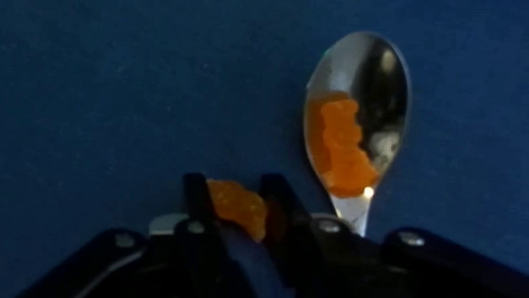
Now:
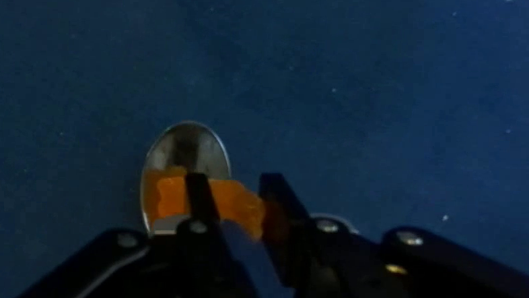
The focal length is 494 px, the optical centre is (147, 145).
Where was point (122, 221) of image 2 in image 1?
[284, 156]
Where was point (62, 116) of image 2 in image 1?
[205, 47]
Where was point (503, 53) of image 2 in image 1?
out of view
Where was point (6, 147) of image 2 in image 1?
[147, 86]
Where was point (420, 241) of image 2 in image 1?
on the gripper
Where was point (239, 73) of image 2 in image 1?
out of view
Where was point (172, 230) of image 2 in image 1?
on the gripper
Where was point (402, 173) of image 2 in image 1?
out of view
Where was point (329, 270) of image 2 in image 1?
on the gripper
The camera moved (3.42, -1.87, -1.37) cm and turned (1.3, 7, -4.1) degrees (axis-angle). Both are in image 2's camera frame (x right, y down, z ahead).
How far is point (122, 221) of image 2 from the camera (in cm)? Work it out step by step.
Match in image 1: (284, 156)
Lens distortion: small
Corrected for the turn = (284, 156) rotated by (-1.3, -7, 4.1) degrees = (219, 174)
Parallax in x = 219 - 122 = 97 px
Pixels from centre = 219 - 147 = 72 px
Depth = (focal length × move right - pixels from centre × move ahead) / parallax = (494 × 3.42 - 72 × (-1.37)) / 97 = (1689.48 - (-98.64)) / 97 = 1788.12 / 97 = 18.4 cm
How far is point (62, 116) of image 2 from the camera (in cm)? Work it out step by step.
Match in image 1: (205, 47)
Lens distortion: small
Corrected for the turn = (205, 47) rotated by (-1.3, -7, 4.1) degrees = (151, 61)
Parallax in x = 151 - 62 = 89 px
Pixels from centre = 151 - 147 = 4 px
Depth = (focal length × move right - pixels from centre × move ahead) / parallax = (494 × 3.42 - 4 × (-1.37)) / 89 = (1689.48 - (-5.48)) / 89 = 1694.96 / 89 = 19.0 cm
